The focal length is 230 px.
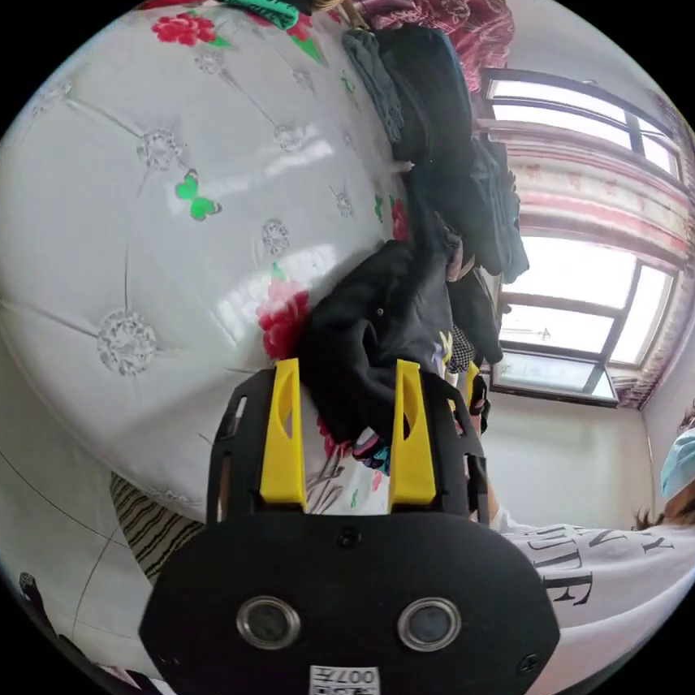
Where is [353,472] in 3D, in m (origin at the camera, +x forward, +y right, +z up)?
(0.345, 0.009, -0.209)

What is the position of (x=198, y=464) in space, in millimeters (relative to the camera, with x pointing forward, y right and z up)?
(143, -120, -91)

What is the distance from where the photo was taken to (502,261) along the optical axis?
0.579 m

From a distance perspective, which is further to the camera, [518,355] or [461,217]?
[518,355]

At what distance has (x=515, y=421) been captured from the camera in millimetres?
2132

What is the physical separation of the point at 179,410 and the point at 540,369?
10.682 feet

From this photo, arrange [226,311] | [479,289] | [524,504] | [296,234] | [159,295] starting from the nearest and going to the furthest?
[159,295] → [226,311] → [296,234] → [479,289] → [524,504]

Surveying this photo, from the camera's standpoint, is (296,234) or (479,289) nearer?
(296,234)

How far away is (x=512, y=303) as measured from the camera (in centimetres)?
211.7

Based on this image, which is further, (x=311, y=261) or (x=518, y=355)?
(x=518, y=355)

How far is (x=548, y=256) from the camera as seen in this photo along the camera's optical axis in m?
1.643

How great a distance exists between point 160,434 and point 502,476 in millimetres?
2736

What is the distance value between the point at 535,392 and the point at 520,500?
120.3 cm

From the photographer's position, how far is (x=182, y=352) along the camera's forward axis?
137 millimetres

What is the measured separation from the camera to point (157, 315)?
0.393 feet

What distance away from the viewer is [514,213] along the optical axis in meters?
0.464

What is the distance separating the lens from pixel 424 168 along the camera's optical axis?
51.1 cm

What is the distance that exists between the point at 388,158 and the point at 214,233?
0.543 meters

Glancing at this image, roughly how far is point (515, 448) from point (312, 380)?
9.025 ft

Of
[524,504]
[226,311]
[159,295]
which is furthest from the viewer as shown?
[524,504]

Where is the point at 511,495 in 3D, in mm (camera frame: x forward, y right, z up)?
(1619, 1666, -1481)

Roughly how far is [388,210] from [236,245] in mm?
420

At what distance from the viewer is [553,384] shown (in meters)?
2.063
